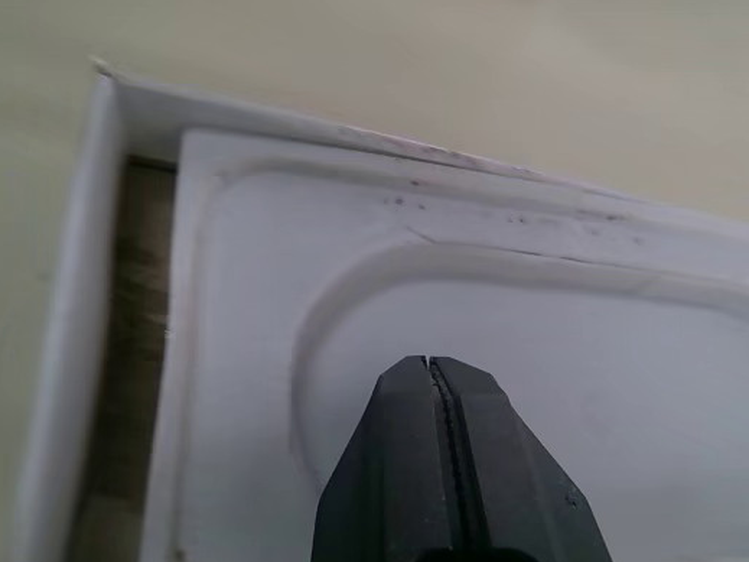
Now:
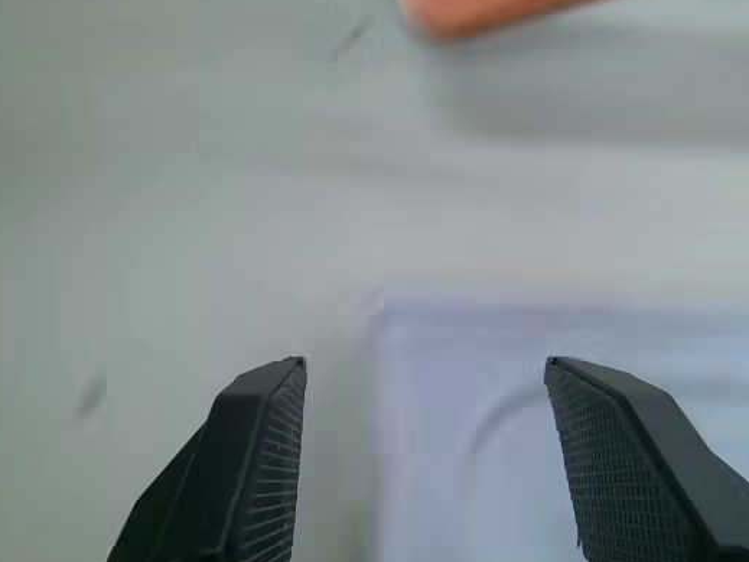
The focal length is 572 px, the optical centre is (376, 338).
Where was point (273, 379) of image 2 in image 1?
on the gripper
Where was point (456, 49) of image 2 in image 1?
out of view
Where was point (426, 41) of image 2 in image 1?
out of view
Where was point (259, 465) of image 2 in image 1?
on the gripper
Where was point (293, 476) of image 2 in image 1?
on the gripper
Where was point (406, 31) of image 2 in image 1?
out of view
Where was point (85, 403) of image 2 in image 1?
out of view
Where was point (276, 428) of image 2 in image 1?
on the gripper
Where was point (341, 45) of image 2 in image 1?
out of view
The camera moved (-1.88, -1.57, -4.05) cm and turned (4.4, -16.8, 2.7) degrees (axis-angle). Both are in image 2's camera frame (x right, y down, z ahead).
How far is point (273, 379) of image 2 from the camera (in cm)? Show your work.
Match in image 1: it moves with the camera, so can't triangulate
Depth by eye ≈ 8.3 cm
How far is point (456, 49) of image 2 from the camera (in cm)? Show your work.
Match in image 1: out of view, so can't triangulate
Depth by eye ≈ 21.6 cm
